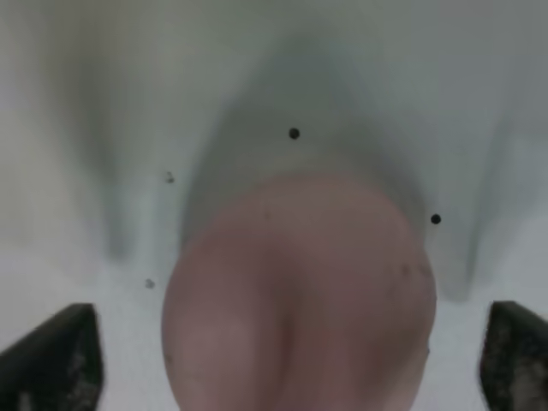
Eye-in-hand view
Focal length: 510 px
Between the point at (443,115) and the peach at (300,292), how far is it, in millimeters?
around 52 mm
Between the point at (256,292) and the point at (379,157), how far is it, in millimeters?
around 44 mm
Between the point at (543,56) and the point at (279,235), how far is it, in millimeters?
around 69 mm
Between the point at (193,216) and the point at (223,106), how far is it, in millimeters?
around 29 mm
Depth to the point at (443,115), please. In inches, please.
around 4.7 in
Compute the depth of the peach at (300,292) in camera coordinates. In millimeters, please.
around 105 mm
